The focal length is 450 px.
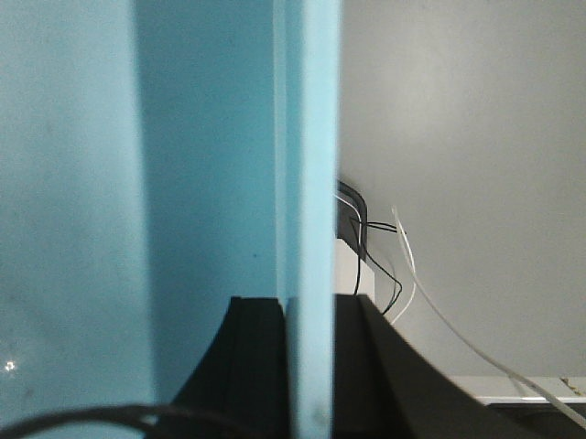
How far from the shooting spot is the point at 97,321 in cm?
22.0

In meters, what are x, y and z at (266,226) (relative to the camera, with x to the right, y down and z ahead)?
(-0.012, 0.011, 0.216)

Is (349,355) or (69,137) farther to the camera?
(69,137)

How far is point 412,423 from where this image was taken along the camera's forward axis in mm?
67

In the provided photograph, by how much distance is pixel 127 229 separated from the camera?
0.713 ft

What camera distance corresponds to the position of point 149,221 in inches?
8.60

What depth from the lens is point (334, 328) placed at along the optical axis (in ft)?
0.325

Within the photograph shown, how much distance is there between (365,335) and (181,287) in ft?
0.478

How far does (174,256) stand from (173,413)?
0.504 feet

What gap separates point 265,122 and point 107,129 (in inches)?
2.87

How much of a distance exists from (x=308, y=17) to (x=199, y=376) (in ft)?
0.225

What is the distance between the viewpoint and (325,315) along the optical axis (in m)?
0.084

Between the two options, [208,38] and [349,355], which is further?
[208,38]

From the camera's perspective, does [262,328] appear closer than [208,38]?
Yes

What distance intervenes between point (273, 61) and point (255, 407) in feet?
0.530

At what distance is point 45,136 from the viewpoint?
20.8cm

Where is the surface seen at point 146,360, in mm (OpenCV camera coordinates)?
(-71, 77, 223)

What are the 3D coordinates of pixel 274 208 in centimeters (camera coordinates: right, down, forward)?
(-0.8, 0.2, 21.1)

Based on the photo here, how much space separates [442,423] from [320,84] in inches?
2.37

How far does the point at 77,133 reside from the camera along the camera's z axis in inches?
8.22

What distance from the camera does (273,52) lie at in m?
0.204
